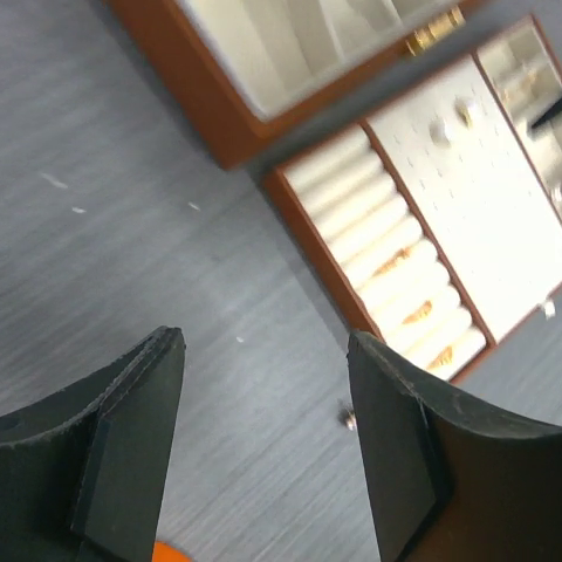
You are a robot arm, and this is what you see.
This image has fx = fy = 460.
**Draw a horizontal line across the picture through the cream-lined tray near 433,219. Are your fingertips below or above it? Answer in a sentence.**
The fingertips appear below the cream-lined tray near 433,219 in the picture.

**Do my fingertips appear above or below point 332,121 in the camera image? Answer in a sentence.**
The fingertips appear below point 332,121 in the camera image.

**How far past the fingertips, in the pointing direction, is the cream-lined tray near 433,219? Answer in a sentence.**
Only counting the approach direction, the cream-lined tray near 433,219 is forward of the fingertip plane by 11.1 cm.

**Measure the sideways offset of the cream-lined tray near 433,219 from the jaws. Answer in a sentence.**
The arm's lateral step to align the jaws with the cream-lined tray near 433,219 is 9.4 cm right.

